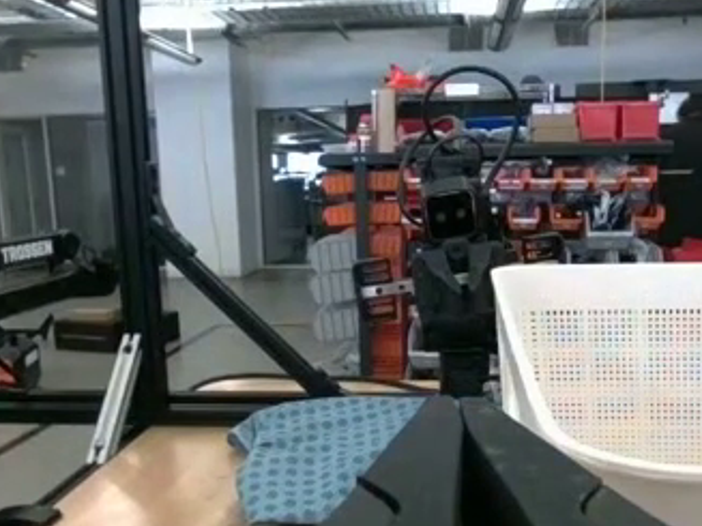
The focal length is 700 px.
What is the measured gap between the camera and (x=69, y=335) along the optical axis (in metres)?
3.723

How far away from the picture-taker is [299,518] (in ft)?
1.645

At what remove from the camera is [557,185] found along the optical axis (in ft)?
6.907

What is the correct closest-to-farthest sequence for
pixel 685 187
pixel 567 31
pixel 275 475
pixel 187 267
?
pixel 275 475 < pixel 187 267 < pixel 685 187 < pixel 567 31

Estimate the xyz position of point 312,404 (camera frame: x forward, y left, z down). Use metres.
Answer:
(0.674, 0.037, 0.138)

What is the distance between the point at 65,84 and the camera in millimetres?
5048

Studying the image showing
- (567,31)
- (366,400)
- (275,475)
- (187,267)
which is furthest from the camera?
(567,31)

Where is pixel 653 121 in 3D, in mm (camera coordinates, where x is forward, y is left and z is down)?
(2069, -911, -424)

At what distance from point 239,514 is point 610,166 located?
1.832 meters

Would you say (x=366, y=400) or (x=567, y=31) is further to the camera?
(x=567, y=31)

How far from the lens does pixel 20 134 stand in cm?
508.9

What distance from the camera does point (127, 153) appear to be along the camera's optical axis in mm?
742

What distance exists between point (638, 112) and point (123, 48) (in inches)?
68.78

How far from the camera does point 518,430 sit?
0.088 m

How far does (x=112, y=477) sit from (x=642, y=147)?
1857 mm

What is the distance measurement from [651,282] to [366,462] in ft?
0.894

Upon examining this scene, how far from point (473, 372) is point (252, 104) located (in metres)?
4.455

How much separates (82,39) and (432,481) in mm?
5523

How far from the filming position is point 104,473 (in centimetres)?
64.6

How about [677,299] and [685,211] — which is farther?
[685,211]

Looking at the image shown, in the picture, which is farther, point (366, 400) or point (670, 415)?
point (366, 400)

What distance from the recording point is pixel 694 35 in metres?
4.269

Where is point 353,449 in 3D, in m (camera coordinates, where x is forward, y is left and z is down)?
(0.568, -0.003, 0.155)
